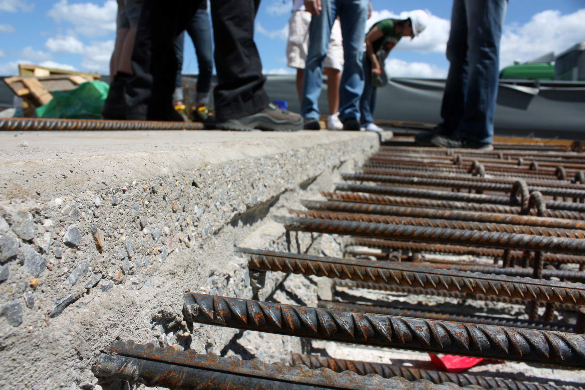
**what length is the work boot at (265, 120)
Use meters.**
It's 0.29 m long.

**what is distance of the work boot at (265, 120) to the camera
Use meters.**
Roughly 1.60 m from the viewpoint.

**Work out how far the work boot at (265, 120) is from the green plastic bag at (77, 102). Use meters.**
roughly 1.54 m

